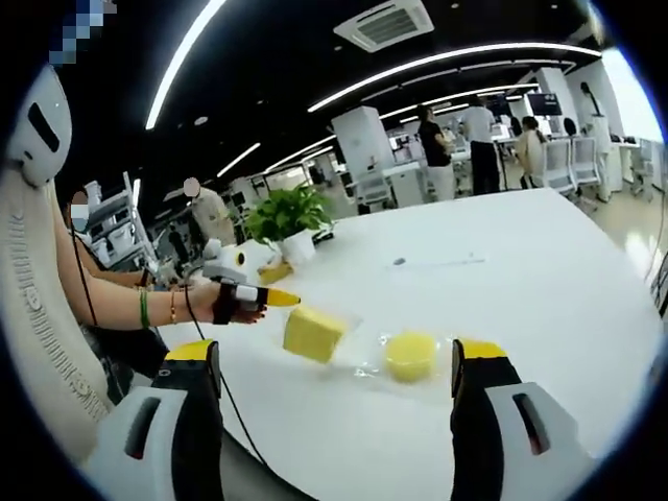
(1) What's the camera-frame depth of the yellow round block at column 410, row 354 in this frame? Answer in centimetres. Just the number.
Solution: 28.4
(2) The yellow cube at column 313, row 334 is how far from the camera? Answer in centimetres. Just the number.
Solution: 30.2
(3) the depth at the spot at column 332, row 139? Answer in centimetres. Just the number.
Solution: 531.0
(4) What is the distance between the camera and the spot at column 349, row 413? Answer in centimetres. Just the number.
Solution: 25.6
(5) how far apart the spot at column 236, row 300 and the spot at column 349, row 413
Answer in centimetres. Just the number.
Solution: 25.0
